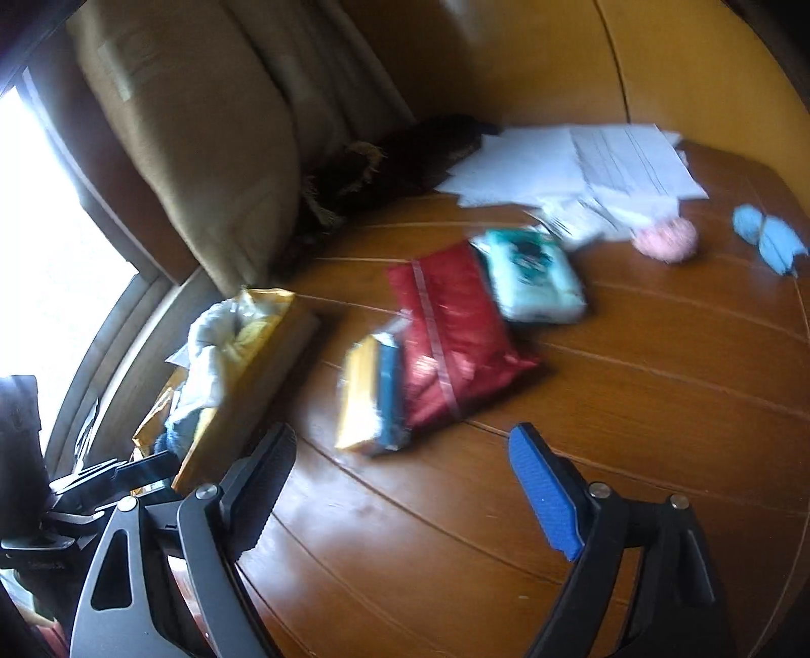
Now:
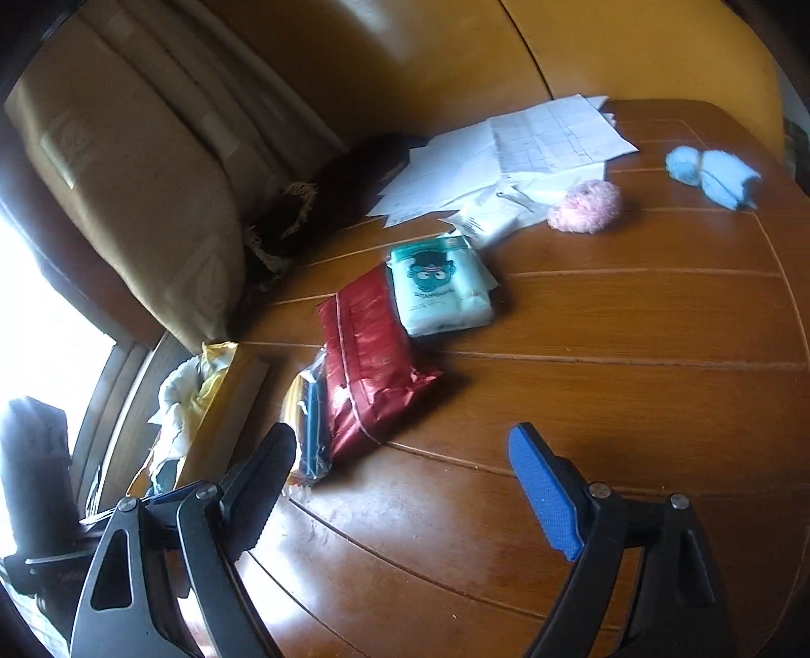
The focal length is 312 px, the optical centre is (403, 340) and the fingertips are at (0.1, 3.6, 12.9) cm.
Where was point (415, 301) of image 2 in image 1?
[518, 286]
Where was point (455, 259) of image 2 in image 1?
[552, 255]
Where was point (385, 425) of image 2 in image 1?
[476, 402]
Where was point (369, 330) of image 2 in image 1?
[460, 305]
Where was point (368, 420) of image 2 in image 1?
[462, 394]
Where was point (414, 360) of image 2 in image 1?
[511, 343]
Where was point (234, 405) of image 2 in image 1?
[277, 359]
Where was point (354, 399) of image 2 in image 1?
[444, 371]
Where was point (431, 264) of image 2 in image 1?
[530, 255]
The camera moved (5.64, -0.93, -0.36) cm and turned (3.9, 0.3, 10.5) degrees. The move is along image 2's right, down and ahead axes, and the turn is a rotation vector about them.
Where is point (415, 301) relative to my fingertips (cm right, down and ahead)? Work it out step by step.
Match in image 1: (518, 286)
Lens distortion: too large to triangulate
Depth by eye ≈ 18.9 cm
Right of the camera = (x − centre x) × depth ÷ focal length = (415 − 403) × 18.9 ÷ 312 = 0.7 cm
Down from the camera = (y − centre y) × depth ÷ focal length = (301 − 340) × 18.9 ÷ 312 = -2.4 cm
From the fingertips = (right, down, depth) − fingertips = (0.7, -2.4, 18.9) − (0.1, 3.6, 12.9) = (0.6, -6.0, 6.0) cm
Between the fingers? no
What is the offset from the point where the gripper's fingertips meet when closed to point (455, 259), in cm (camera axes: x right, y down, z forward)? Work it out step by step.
Match in image 1: (552, 255)
Lens distortion: too large to triangulate
Depth by eye ≈ 20.4 cm
Right of the camera ≈ 3.5 cm
Down from the camera ≈ -5.5 cm
From the fingertips = (right, down, depth) − fingertips = (3.5, -5.5, 20.4) − (0.1, 3.6, 12.9) = (3.4, -9.1, 7.5) cm
Between the fingers? no
